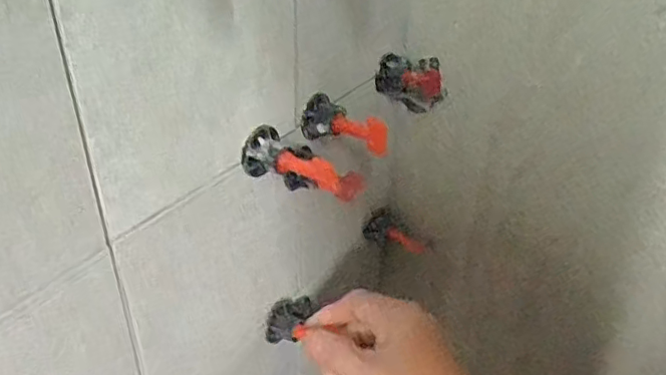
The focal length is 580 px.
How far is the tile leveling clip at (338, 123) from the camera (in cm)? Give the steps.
Opposite edges: (301, 115), (388, 134)
Real size ≈ 6.0 cm
Size in the image = sqrt((388 - 301)^2 + (134 - 115)^2) = 89 px
Distance from the camera = focal length * real size / size in the image = 580 * 6.0 / 89 = 39.1 cm
